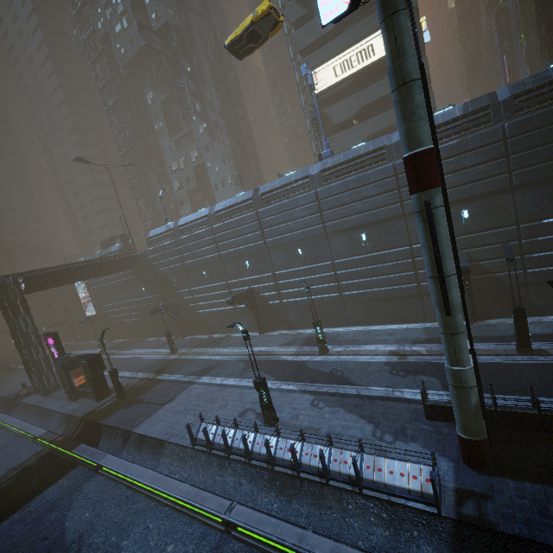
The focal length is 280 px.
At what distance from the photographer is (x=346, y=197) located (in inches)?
840

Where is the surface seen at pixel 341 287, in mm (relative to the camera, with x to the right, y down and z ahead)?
(5504, 911, 23328)

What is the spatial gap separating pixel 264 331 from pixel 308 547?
66.8 ft

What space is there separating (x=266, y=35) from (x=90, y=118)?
65994 mm

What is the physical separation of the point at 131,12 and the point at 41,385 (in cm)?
5188

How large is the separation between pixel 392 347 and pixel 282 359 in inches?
315

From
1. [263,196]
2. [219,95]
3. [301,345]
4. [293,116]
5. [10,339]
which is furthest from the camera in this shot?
[10,339]

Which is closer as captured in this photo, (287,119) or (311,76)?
(311,76)

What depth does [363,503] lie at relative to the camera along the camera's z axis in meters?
9.21

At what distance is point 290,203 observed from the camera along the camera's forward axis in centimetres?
2377

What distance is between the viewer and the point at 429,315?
2064 cm

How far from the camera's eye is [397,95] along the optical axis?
7.61m

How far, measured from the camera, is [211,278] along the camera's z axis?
102ft

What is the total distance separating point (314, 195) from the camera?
22531 mm

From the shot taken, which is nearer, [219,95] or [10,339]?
[219,95]

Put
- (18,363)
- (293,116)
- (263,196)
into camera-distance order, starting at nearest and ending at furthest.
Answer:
(263,196) < (18,363) < (293,116)

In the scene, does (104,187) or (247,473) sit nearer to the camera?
(247,473)

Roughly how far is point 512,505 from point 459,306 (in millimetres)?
5720

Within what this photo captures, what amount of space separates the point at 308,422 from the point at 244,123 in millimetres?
48855

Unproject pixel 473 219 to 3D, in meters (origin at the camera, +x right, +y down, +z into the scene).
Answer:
(12.80, -3.67, 17.92)

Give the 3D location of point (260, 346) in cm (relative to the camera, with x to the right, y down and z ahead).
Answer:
(-145, 633, 2516)

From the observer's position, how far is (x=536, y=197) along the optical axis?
16203mm

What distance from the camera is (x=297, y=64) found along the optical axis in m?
35.6
